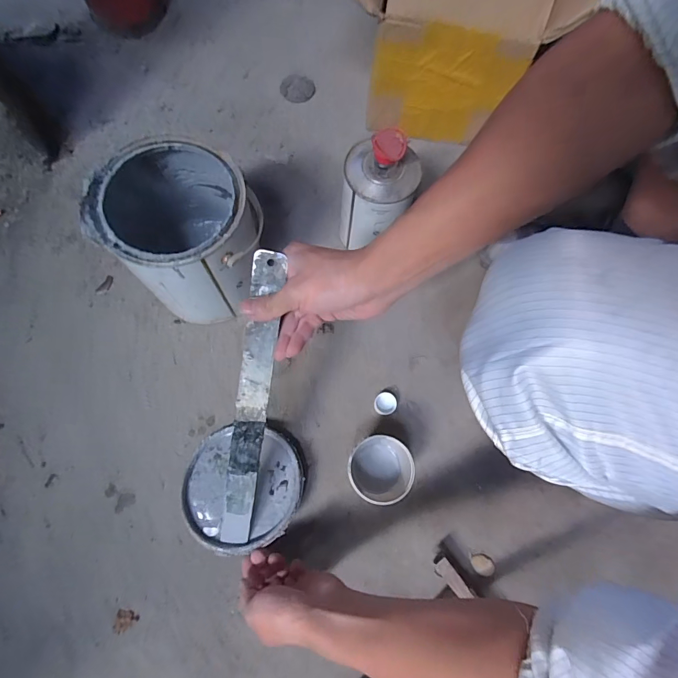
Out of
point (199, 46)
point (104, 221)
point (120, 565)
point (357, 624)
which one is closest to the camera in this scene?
point (357, 624)

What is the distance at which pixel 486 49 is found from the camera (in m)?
0.55

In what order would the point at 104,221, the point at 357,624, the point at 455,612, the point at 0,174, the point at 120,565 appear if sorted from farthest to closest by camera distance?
the point at 0,174
the point at 120,565
the point at 104,221
the point at 357,624
the point at 455,612

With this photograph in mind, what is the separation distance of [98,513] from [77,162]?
21.93 inches

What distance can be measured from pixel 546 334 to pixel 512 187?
0.12 m

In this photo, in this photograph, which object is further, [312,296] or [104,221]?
[104,221]

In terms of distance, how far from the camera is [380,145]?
1.554ft

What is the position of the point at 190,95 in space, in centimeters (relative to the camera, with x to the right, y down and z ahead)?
(-26.6, -43.7, 71.7)

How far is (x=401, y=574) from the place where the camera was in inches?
20.07

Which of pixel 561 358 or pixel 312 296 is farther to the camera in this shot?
pixel 312 296

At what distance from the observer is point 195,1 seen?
76.5 centimetres

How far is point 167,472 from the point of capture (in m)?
0.53

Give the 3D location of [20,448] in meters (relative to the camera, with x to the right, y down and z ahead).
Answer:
(-0.421, 0.144, 0.529)

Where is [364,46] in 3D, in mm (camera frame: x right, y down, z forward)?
(46, -519, 710)

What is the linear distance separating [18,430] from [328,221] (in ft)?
1.75

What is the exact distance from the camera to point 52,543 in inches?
19.75

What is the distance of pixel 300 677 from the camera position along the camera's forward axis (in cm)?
47.2

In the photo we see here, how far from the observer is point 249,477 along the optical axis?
1.452 feet

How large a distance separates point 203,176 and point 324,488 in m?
0.44

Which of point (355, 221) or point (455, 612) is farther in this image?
point (355, 221)

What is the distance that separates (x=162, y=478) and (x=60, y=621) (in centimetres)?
18.9

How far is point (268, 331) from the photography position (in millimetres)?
389

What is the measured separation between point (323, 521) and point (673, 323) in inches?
17.38
